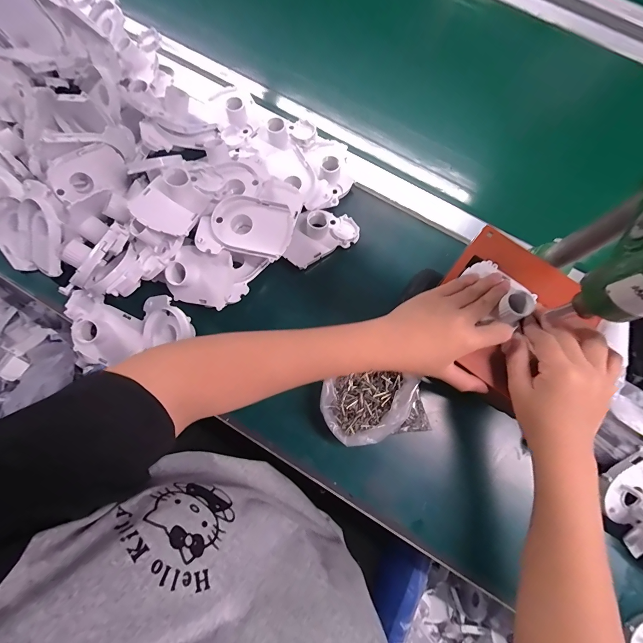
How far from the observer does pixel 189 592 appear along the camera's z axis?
0.215 metres

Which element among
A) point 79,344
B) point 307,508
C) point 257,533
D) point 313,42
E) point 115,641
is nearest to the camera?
point 115,641

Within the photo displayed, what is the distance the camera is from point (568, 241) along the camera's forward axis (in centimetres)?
34.8

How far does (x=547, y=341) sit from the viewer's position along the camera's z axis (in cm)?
29.4

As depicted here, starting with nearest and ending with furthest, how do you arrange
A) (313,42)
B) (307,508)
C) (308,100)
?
1. (307,508)
2. (313,42)
3. (308,100)

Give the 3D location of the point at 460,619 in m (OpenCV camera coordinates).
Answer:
(0.254, 0.543, 0.604)

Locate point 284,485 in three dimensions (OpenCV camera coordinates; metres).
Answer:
(-0.048, 0.213, 0.432)

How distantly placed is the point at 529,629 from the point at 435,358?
0.228 meters

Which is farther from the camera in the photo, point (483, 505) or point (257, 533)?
point (483, 505)

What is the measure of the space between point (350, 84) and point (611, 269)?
1.288 meters

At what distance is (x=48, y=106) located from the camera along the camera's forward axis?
0.383 meters

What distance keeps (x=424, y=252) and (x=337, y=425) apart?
0.816 ft

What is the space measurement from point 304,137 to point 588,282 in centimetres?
38.5

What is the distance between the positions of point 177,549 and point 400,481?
23.6 centimetres

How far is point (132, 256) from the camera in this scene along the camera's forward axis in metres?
0.370

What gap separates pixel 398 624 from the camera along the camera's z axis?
45.3cm

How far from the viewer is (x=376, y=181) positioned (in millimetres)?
456

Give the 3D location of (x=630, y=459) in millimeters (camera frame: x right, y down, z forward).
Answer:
(322, 144, 346)

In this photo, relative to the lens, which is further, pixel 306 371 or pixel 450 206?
pixel 450 206

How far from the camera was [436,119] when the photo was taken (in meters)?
1.265

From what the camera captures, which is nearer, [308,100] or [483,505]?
[483,505]

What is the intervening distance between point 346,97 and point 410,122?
263 mm

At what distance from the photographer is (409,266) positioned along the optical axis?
428mm
